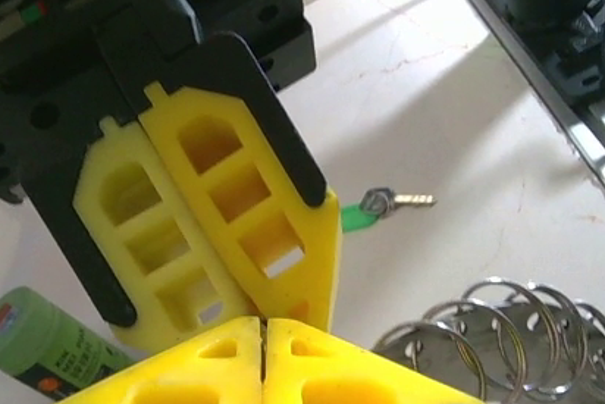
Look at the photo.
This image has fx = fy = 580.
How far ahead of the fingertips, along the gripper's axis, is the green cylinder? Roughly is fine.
The forward offset of the green cylinder from the gripper's fingertips along the gripper's axis is 19 cm.
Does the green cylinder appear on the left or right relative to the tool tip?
To reach the green cylinder, the hand has to go left.
